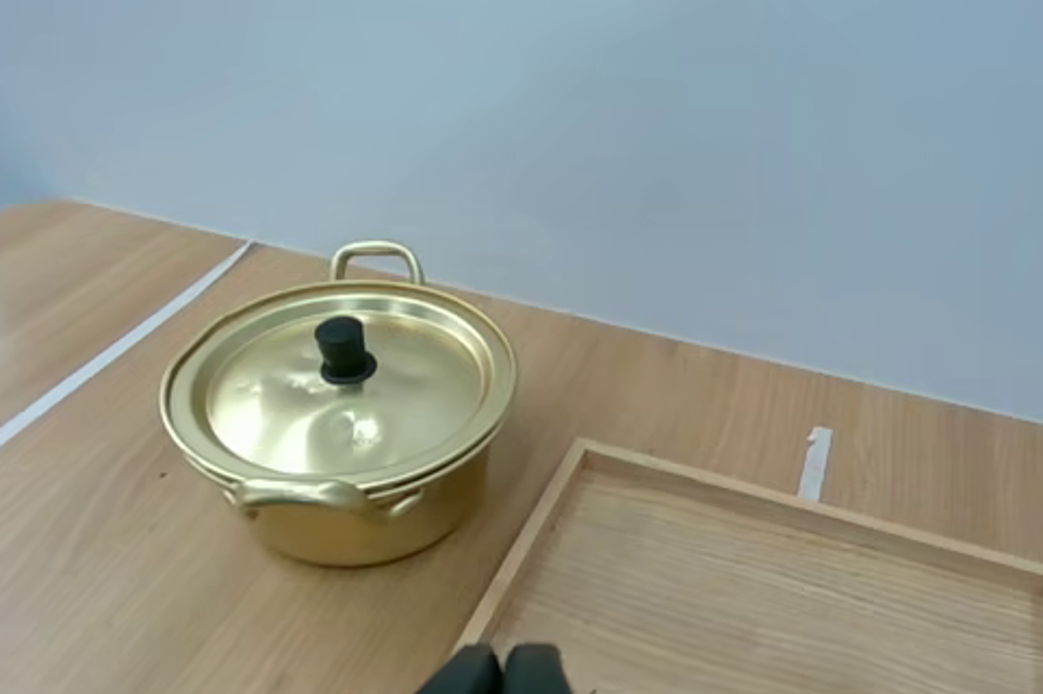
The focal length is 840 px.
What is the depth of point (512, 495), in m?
0.442
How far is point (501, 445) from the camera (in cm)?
46.7
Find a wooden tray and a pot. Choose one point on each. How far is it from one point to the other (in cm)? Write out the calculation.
Wooden tray: pixel (844, 673), depth ≈ 36.7 cm
Pot: pixel (343, 404), depth ≈ 37.7 cm
Offset across the image ≈ 25.2 cm
Depth offset = 37.7 - 36.7 = 1.0 cm
Straight-line distance = sqrt(offset across the image^2 + depth offset^2) = sqrt(25.2^2 + 1.0^2) = 25.2 cm
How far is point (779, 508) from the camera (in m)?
0.425
